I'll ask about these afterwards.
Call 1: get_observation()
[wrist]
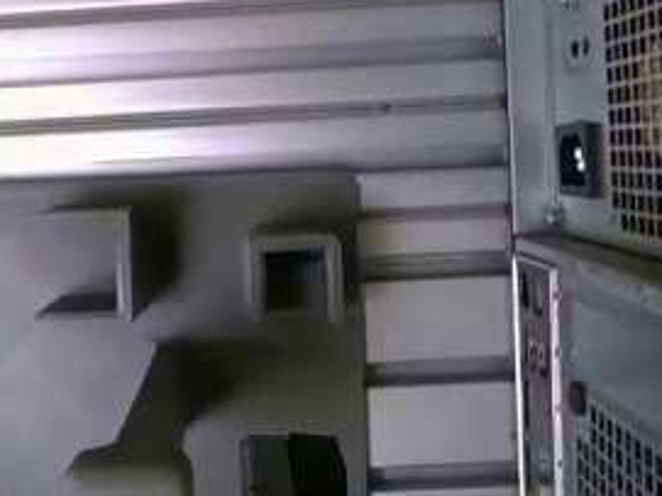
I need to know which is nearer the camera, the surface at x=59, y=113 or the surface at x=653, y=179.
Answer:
The surface at x=653, y=179.
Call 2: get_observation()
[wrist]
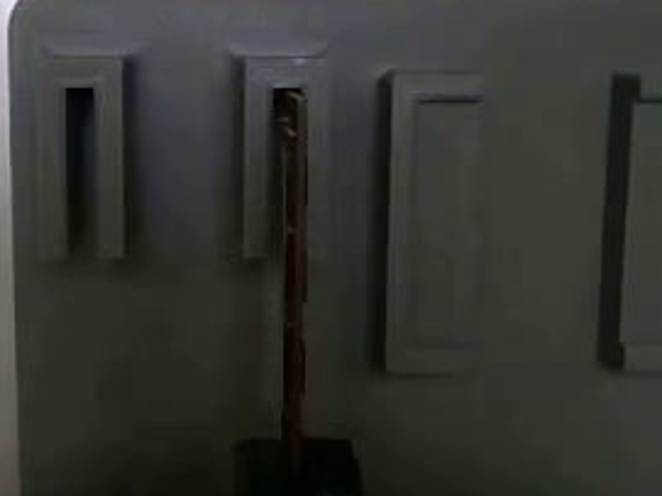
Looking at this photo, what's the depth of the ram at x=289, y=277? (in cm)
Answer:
17.8 centimeters.
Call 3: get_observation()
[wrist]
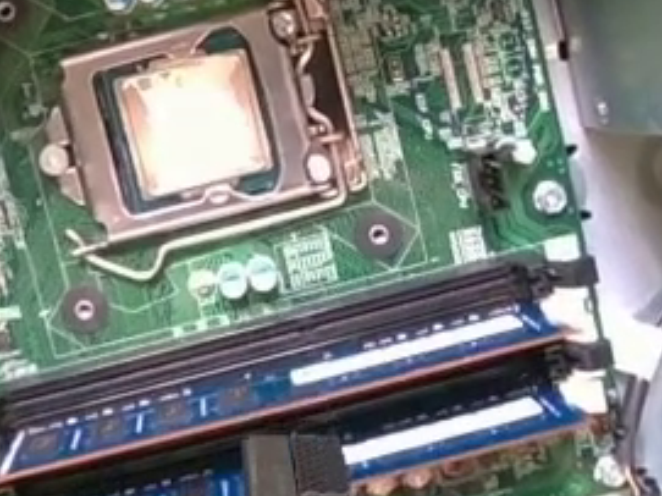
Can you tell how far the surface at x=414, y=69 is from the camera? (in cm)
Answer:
23.7 centimeters.
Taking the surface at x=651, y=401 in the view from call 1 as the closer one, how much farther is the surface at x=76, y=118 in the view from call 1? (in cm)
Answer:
10.0 centimeters.
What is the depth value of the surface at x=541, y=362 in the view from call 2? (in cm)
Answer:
20.5 centimeters.
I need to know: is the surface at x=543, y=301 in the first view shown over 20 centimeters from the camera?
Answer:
Yes.
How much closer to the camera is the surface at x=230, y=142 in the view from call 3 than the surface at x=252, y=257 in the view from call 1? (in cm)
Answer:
8.5 centimeters.
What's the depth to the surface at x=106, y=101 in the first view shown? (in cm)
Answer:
34.7 centimeters.
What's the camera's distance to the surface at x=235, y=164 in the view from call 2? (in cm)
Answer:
18.6 centimeters.
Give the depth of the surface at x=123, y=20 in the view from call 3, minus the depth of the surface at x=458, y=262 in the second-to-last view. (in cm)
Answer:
3.2 centimeters.
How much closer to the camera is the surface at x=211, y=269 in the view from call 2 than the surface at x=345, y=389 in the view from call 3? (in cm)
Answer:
3.0 centimeters.
